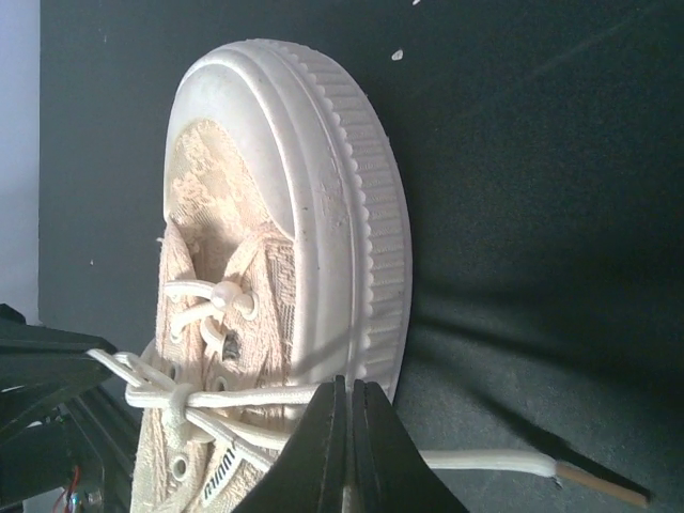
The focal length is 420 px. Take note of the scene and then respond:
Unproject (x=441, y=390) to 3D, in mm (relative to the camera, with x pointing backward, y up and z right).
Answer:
(-133, -42, 33)

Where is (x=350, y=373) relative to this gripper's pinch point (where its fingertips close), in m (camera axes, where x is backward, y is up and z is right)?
(-0.032, -0.002, 0.001)

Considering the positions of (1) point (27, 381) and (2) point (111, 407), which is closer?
(1) point (27, 381)

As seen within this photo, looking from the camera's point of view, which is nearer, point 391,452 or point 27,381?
point 391,452

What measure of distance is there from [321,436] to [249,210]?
0.302 ft

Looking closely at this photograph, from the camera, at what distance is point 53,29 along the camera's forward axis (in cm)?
49.3

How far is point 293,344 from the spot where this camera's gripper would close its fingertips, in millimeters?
29

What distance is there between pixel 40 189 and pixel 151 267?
394mm

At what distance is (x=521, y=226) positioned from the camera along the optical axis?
0.115m

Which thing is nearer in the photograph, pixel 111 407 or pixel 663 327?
pixel 663 327

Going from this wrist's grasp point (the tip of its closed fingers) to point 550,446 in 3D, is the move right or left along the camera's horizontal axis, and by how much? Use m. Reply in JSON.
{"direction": "right", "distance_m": 0.054}

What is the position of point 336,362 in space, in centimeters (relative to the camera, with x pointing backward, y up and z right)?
(-12.4, -3.1, 0.0)

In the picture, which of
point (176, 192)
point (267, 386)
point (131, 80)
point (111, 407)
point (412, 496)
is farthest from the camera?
point (111, 407)

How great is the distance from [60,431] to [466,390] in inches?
16.91

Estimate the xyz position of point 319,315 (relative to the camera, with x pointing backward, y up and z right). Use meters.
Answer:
(-0.118, -0.016, -0.005)

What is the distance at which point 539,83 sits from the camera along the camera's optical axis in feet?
0.365

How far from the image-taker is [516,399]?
117mm

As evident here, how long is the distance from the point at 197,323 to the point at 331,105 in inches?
3.35

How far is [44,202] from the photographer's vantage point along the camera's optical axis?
54.6cm

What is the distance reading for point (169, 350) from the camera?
15.2 cm

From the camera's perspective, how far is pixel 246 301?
125mm

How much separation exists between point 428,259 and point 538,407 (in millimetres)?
53

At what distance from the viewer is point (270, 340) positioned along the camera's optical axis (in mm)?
121

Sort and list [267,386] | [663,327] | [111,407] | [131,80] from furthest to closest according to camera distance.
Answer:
1. [111,407]
2. [131,80]
3. [267,386]
4. [663,327]

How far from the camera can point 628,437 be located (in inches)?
3.87

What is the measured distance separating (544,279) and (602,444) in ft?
0.139

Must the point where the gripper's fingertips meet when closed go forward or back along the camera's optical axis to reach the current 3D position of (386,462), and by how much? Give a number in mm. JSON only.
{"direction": "back", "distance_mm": 35}
